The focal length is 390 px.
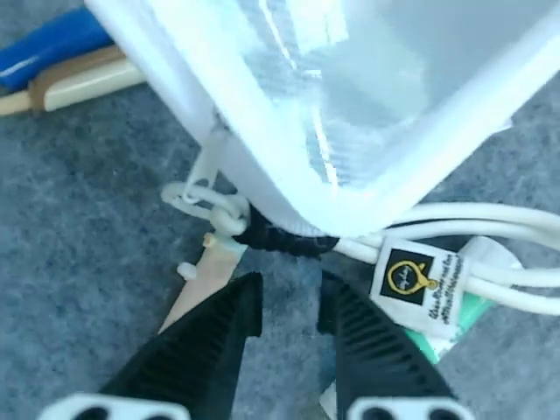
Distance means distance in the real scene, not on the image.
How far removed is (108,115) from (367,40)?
0.312ft

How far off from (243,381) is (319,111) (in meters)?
0.098

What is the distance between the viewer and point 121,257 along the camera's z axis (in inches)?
5.28

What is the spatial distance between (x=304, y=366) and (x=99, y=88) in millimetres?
117

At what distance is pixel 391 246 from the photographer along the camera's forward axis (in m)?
0.132

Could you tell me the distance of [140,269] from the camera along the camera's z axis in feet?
0.441

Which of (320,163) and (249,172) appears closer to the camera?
(249,172)

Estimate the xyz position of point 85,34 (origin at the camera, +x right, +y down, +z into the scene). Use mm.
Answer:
(-66, -57, 127)

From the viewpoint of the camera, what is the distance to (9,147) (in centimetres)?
13.1

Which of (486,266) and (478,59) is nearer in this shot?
(486,266)

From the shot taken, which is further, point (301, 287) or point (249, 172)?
point (301, 287)

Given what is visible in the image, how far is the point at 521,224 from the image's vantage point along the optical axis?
0.466ft

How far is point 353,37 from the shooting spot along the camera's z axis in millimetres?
143

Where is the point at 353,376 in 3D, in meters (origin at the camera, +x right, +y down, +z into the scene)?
(0.013, 0.035, 0.084)

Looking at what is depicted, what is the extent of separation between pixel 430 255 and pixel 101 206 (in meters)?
0.110

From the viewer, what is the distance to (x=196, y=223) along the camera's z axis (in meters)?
0.137

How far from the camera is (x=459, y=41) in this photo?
0.149m
